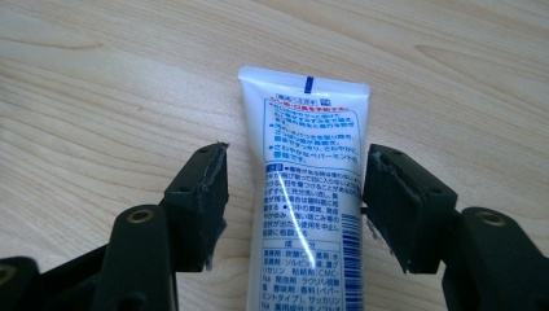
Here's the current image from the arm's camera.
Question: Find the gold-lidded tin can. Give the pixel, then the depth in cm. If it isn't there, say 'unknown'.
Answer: unknown

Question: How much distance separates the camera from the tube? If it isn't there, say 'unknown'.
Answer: Maybe 9.5cm.

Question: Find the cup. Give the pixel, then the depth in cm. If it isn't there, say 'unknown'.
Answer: unknown

